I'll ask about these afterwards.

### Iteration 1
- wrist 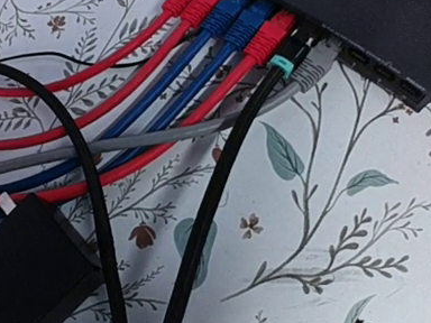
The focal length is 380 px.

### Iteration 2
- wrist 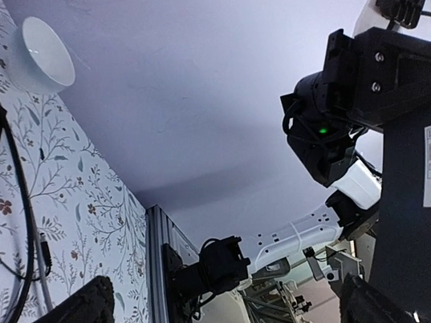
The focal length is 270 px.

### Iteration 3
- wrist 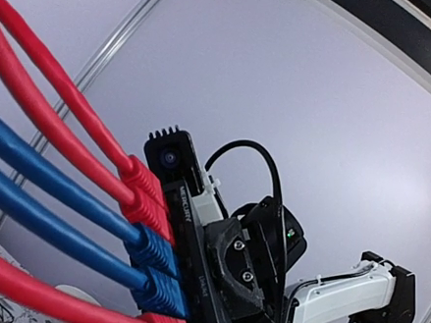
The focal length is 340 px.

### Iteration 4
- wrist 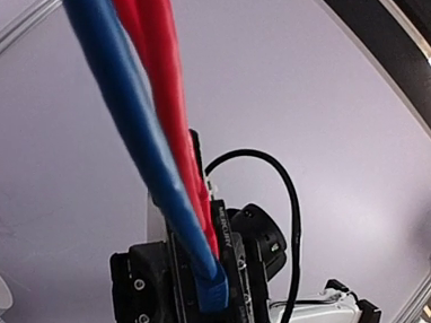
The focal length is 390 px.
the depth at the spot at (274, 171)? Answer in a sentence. From the lens, the spot at (274, 171) is about 76.2 centimeters away.
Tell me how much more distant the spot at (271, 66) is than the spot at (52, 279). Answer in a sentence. Behind the spot at (52, 279), at a greater camera distance, sits the spot at (271, 66), by 14.1 centimeters.
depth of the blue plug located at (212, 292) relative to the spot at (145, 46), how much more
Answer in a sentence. Relative to the camera, the blue plug located at (212, 292) is deeper than the spot at (145, 46) by 4.7 centimeters.
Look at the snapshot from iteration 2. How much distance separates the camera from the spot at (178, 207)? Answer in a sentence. Along the camera's viewing axis, the spot at (178, 207) is 67.1 centimeters out.
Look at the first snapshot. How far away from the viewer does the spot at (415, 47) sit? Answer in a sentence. The distance between the lens and the spot at (415, 47) is 17.3 centimeters.
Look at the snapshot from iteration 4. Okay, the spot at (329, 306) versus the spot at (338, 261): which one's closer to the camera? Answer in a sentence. Of the spot at (329, 306) and the spot at (338, 261), the one in front from the camera's view is the spot at (329, 306).
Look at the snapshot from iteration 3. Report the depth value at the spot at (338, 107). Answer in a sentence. The range from the camera to the spot at (338, 107) is 75.1 centimeters.
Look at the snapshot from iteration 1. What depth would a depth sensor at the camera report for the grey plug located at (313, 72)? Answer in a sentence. The range from the camera to the grey plug located at (313, 72) is 18.1 centimeters.
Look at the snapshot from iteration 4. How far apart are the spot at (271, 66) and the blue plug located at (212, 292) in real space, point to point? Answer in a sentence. The actual distance between the spot at (271, 66) and the blue plug located at (212, 292) is close to 72.8 centimeters.
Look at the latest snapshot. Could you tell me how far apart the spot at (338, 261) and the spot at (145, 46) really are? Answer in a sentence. The vector from the spot at (338, 261) to the spot at (145, 46) has a length of 79.4 centimeters.
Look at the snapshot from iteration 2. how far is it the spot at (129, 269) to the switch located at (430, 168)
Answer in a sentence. Going straight from the spot at (129, 269) to the switch located at (430, 168) covers 40.0 centimeters.
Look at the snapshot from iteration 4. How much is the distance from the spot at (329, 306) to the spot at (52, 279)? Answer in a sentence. The distance of the spot at (329, 306) from the spot at (52, 279) is about 49.4 centimeters.
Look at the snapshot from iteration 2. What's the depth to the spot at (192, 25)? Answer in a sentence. The distance between the lens and the spot at (192, 25) is 46.7 centimeters.
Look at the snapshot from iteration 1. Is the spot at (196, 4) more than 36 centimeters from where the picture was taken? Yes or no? no
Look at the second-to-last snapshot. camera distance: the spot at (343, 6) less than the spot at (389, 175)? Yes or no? no
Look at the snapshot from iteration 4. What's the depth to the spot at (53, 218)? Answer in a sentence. The spot at (53, 218) appears at a camera distance of 66.0 centimeters.
